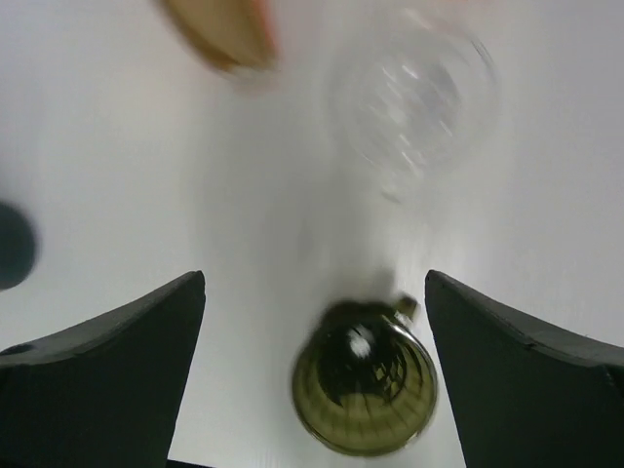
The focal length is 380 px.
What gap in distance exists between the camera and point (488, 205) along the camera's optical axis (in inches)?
13.30

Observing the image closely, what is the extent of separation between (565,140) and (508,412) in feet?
1.060

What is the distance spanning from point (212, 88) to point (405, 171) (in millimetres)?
195

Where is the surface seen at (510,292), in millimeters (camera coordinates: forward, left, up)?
(341, -174, -50)

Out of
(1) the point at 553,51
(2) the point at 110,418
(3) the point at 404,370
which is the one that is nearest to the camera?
(2) the point at 110,418

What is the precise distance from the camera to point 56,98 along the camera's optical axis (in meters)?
0.370

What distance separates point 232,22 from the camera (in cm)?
27.7

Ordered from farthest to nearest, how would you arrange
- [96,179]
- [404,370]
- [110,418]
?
[96,179] → [404,370] → [110,418]

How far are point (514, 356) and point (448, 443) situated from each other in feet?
1.082

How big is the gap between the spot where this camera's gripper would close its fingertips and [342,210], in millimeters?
206

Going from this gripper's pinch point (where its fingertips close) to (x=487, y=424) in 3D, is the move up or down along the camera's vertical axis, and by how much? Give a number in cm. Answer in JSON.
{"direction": "down", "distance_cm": 3.1}

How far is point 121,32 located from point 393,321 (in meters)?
0.368

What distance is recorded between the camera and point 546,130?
0.330m

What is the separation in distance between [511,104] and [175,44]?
312mm

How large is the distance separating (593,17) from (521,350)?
0.374 meters

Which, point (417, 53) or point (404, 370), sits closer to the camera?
point (404, 370)

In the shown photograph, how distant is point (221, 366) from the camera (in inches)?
14.59

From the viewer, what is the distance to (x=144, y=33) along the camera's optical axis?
0.358 meters

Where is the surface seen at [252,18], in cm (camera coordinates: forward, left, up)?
(28.0, 4.8, 16.2)

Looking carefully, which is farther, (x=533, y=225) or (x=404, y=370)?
(x=533, y=225)

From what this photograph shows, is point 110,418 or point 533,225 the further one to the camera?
point 533,225

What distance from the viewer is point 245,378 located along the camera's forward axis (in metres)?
0.369

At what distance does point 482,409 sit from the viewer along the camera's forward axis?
9.9 centimetres

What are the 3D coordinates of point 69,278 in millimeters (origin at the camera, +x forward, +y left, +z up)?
(380, 248, -42)

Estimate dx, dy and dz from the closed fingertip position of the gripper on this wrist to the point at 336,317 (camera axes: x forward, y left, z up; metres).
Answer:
(0.207, -0.020, -0.059)

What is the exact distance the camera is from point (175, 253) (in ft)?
1.206

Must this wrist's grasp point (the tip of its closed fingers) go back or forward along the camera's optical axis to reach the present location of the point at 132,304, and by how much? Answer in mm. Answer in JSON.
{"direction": "back", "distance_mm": 42}
